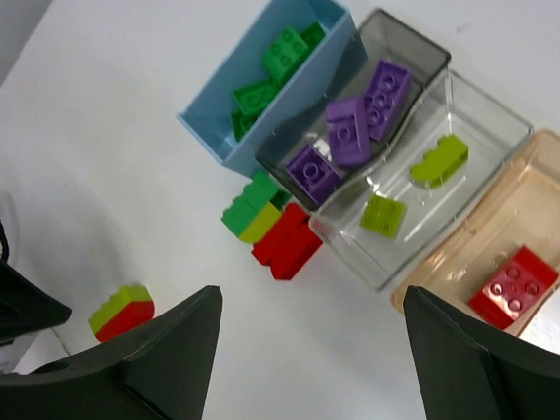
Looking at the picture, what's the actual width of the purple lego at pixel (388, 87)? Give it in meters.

I'd say 0.035 meters.

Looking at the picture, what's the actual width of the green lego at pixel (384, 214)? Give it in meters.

I'd say 0.033 meters.

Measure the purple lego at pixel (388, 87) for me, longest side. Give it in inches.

Roughly 2.4 inches.

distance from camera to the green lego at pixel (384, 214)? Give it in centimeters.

Around 33.1 centimeters.

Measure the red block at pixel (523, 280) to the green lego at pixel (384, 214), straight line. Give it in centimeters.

About 11.9 centimeters apart.

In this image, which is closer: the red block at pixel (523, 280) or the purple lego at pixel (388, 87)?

The closer one is the red block.

